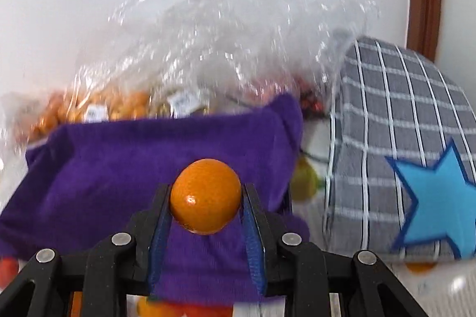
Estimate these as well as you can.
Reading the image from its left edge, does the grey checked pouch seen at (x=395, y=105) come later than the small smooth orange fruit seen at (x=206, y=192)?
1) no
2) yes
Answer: 2)
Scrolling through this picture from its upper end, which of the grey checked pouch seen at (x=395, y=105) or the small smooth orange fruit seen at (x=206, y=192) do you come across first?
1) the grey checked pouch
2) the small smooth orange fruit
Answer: 1)
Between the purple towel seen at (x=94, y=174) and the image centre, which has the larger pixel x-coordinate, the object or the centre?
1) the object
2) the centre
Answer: 2)
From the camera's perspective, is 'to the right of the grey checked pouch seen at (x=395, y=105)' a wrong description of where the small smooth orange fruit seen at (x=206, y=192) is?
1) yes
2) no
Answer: 1)
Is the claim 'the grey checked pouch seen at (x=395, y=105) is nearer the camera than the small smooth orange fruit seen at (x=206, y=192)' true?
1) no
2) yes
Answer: 1)
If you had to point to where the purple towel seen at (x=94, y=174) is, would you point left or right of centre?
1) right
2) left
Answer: 2)
